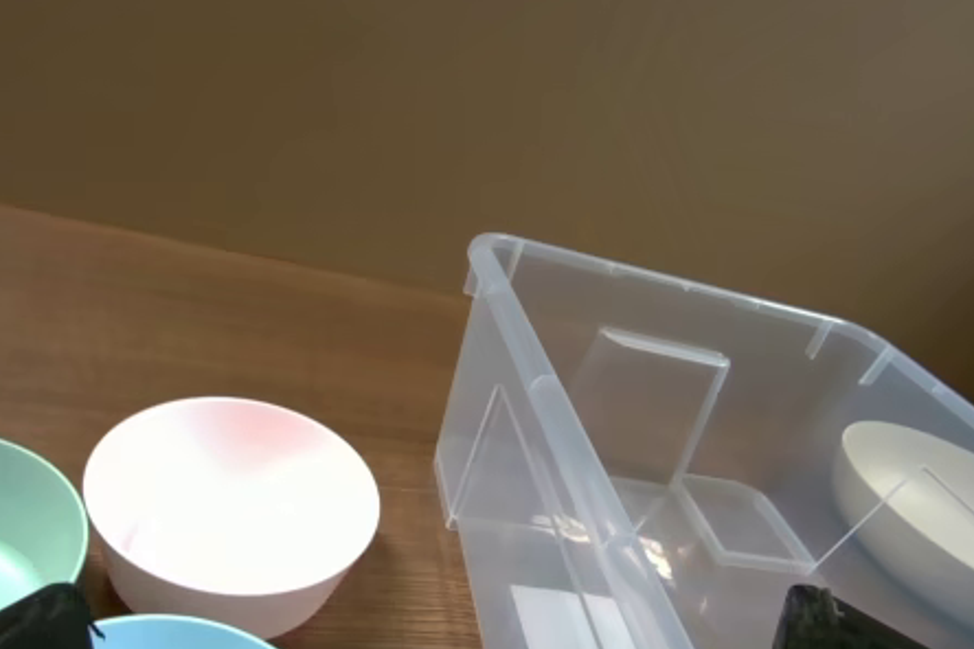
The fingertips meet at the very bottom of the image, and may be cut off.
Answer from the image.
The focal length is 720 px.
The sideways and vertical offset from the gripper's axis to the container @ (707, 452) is 18.2 cm right and 19.1 cm down.
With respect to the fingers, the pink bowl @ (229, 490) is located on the left.
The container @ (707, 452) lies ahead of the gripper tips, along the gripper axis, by 33.7 cm.
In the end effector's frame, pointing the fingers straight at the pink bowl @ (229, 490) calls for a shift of 10.1 cm left and 13.2 cm down.
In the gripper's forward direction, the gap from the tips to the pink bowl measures 21.2 cm.
